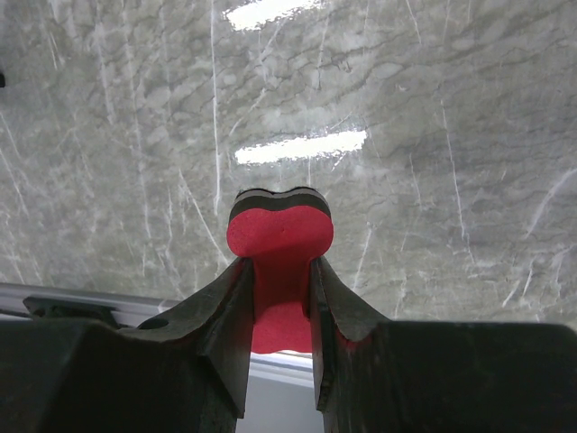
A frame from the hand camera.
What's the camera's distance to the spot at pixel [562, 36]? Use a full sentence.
In this image, the depth of the spot at pixel [562, 36] is roughly 16.2 cm.
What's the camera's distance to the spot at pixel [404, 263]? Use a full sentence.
In this image, the depth of the spot at pixel [404, 263] is roughly 25.5 cm.
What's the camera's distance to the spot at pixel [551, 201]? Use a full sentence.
In this image, the depth of the spot at pixel [551, 201] is roughly 19.7 cm.
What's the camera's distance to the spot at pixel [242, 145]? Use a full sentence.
In this image, the depth of the spot at pixel [242, 145] is roughly 26.0 cm.
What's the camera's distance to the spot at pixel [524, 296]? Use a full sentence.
In this image, the depth of the spot at pixel [524, 296] is roughly 23.0 cm.
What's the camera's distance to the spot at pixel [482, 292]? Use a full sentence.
In this image, the depth of the spot at pixel [482, 292] is roughly 24.1 cm.
